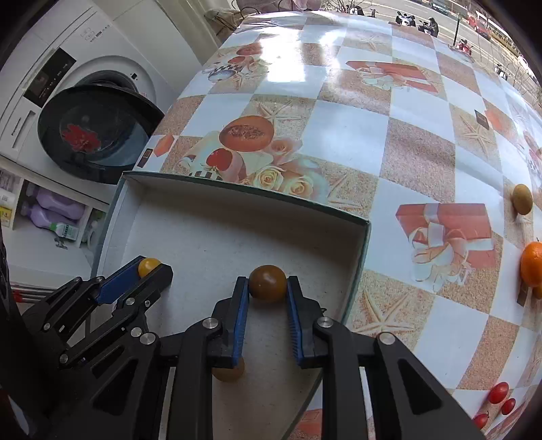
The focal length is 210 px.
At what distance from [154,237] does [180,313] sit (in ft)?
0.241

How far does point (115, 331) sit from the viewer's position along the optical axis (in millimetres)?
84

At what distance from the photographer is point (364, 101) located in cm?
14.4

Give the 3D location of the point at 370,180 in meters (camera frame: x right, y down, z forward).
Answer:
(0.074, -0.036, 0.130)

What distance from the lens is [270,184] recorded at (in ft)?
0.495

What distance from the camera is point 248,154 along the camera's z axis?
0.163 m

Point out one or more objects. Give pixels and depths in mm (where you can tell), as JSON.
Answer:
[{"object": "yellow tomato", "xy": [148, 266], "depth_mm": 144}, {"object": "brown tomato", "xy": [268, 283], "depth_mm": 111}, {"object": "box", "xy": [244, 200], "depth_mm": 132}, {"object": "kiwi", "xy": [522, 200]}]

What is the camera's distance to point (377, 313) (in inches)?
4.36

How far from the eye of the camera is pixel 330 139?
14.5cm

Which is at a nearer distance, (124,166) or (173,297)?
(173,297)

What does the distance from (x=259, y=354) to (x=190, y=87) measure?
316 millimetres

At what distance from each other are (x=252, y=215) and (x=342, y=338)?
0.331 feet

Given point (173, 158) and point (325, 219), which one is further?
point (173, 158)

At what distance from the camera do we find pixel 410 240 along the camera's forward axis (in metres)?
0.114

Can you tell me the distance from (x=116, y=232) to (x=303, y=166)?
7.27 inches

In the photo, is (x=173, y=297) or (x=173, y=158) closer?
(x=173, y=297)

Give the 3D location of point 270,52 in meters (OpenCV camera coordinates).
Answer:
(0.006, -0.233, 0.196)

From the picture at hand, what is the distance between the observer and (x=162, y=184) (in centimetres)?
15.9
